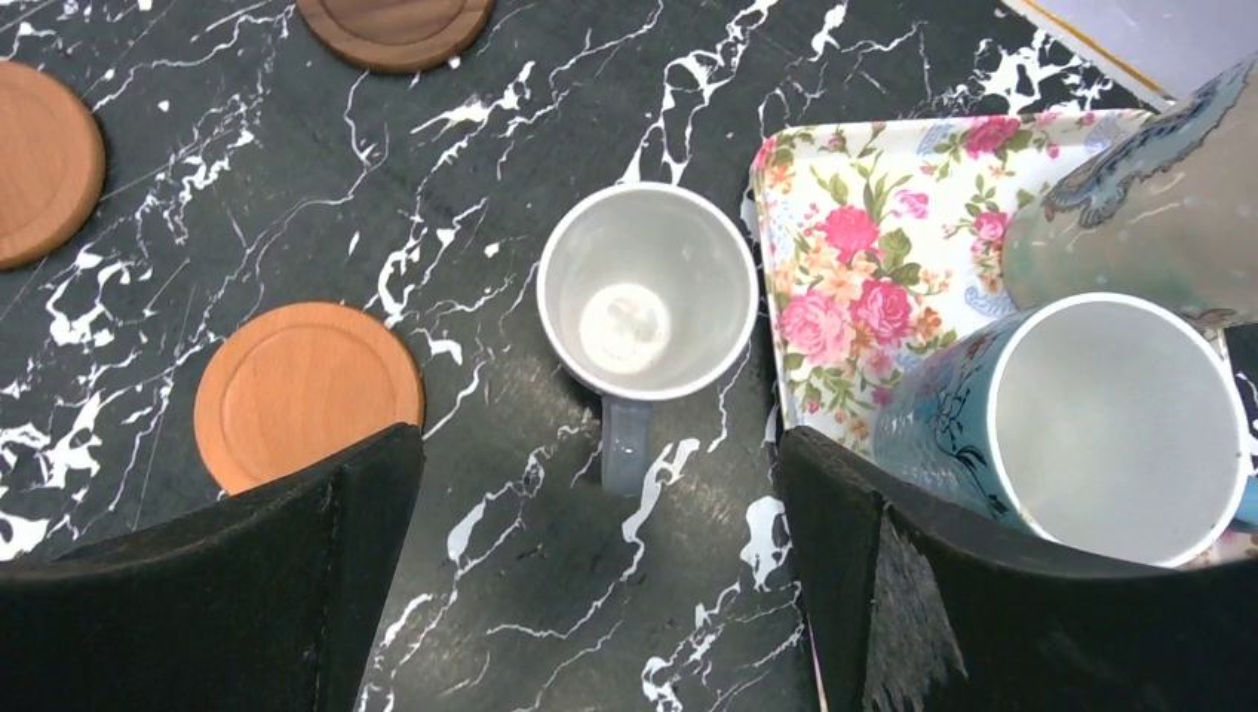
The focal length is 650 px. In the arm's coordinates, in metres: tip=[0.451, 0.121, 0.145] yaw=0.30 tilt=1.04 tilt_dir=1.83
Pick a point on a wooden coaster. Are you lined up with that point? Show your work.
Wooden coaster: at (312, 381)
Spot straight below the gripper: (585, 453)
Offset right in the picture ≈ -0.112 m
Offset up in the picture ≈ 0.030 m
Picture right, in the arm's axes = (cos(yaw), sin(yaw)) = (cos(0.30), sin(0.30)) = (0.955, 0.296)
Picture up, in the arm's axes = (-sin(yaw), cos(yaw)) = (-0.296, 0.955)
Move = offset right × picture right + offset up × picture up = -0.112 × (0.955, 0.296) + 0.030 × (-0.296, 0.955) = (-0.116, -0.005) m
Goal = tip + move = (0.451, 0.121) + (-0.116, -0.005) = (0.335, 0.116) m
Length of the move = √((-0.116)² + (-0.005)²) = 0.116 m
Lined up (within 0.02 m)? 0.116 ≥ 0.02, so no
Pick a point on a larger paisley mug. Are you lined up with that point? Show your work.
Larger paisley mug: at (1141, 226)
Spot straight below the gripper: (585, 453)
Offset right in the picture ≈ 0.192 m
Offset up in the picture ≈ 0.075 m
Picture right, in the arm's axes = (cos(yaw), sin(yaw)) = (cos(0.30), sin(0.30)) = (0.955, 0.296)
Picture up, in the arm's axes = (-sin(yaw), cos(yaw)) = (-0.296, 0.955)
Move = offset right × picture right + offset up × picture up = 0.192 × (0.955, 0.296) + 0.075 × (-0.296, 0.955) = (0.161, 0.128) m
Goal = tip + move = (0.451, 0.121) + (0.161, 0.128) = (0.612, 0.249) m
Length of the move = √(0.161² + 0.128²) = 0.206 m
Lined up (within 0.02 m)? 0.206 ≥ 0.02, so no
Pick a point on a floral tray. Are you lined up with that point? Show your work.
Floral tray: at (889, 199)
Spot straight below the gripper: (585, 453)
Offset right in the picture ≈ 0.143 m
Offset up in the picture ≈ 0.117 m
Picture right, in the arm's axes = (cos(yaw), sin(yaw)) = (cos(0.30), sin(0.30)) = (0.955, 0.296)
Picture up, in the arm's axes = (-sin(yaw), cos(yaw)) = (-0.296, 0.955)
Move = offset right × picture right + offset up × picture up = 0.143 × (0.955, 0.296) + 0.117 × (-0.296, 0.955) = (0.102, 0.154) m
Goal = tip + move = (0.451, 0.121) + (0.102, 0.154) = (0.553, 0.275) m
Length of the move = √(0.102² + 0.154²) = 0.185 m
Lined up (within 0.02 m)? 0.185 ≥ 0.02, so no
